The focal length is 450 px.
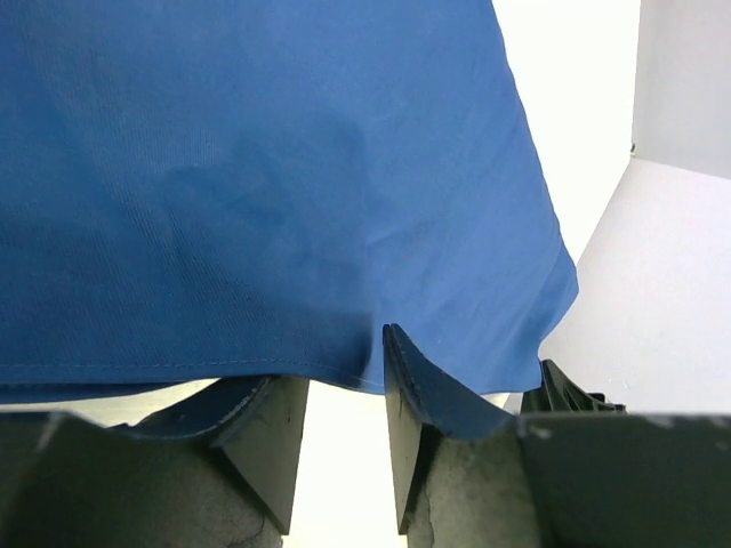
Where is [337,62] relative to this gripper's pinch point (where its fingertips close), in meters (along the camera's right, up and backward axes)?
(-0.004, 0.095, -0.011)

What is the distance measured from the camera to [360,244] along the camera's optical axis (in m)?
0.19

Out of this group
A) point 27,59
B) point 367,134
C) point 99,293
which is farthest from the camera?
point 367,134

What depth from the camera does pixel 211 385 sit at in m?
0.09

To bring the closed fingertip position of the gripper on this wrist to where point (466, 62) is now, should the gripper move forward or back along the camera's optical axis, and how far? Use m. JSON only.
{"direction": "forward", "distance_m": 0.075}

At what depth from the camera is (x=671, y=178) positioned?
0.74 metres

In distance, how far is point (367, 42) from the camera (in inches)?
6.62

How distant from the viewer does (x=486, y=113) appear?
25.4 centimetres

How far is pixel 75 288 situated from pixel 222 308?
38 millimetres

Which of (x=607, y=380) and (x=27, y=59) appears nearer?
(x=27, y=59)

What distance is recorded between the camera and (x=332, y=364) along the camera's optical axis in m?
0.16

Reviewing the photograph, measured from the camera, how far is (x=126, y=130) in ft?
0.38

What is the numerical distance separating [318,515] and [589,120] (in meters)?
0.44

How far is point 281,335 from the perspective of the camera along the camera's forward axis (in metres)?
0.14

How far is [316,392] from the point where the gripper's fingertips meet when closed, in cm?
11.5

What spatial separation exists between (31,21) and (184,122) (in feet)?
0.13

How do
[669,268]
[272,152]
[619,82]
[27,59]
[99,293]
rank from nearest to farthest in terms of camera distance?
1. [27,59]
2. [99,293]
3. [272,152]
4. [619,82]
5. [669,268]

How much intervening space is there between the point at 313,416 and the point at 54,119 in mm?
201

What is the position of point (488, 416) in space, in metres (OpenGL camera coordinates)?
(0.021, -0.023, -0.074)

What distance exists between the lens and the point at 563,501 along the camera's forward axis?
0.096 feet

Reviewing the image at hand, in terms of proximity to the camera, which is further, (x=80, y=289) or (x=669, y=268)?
(x=669, y=268)

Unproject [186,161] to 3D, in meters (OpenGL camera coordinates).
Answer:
(-0.051, 0.034, -0.130)

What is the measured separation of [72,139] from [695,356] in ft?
2.69

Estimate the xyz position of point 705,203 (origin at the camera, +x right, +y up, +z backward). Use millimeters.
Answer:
(549, 121, -712)

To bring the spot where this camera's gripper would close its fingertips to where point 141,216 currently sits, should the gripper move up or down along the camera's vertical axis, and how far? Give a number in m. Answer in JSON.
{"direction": "up", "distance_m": 0.034}

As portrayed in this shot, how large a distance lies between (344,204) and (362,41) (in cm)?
6.1

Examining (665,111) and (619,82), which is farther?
(665,111)
